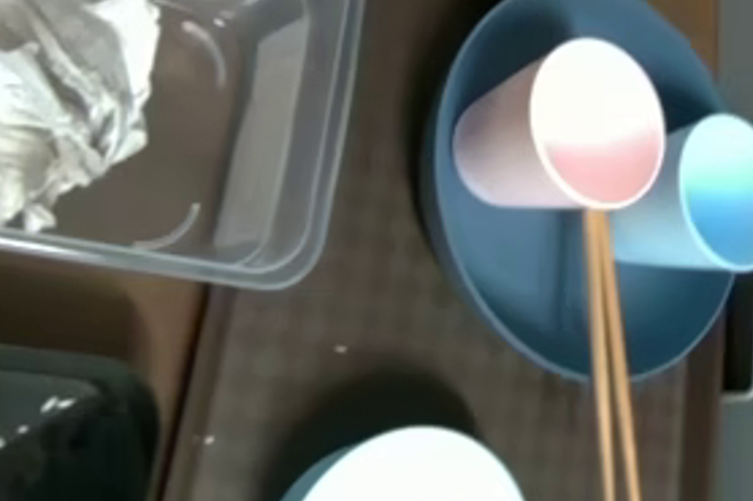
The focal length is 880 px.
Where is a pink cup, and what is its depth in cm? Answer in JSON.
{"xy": [562, 136], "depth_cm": 39.3}
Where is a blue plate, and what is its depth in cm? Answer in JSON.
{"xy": [507, 247], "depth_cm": 45.5}
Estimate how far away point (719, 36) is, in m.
0.58
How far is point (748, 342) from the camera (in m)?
0.51
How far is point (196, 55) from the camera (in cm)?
38.5
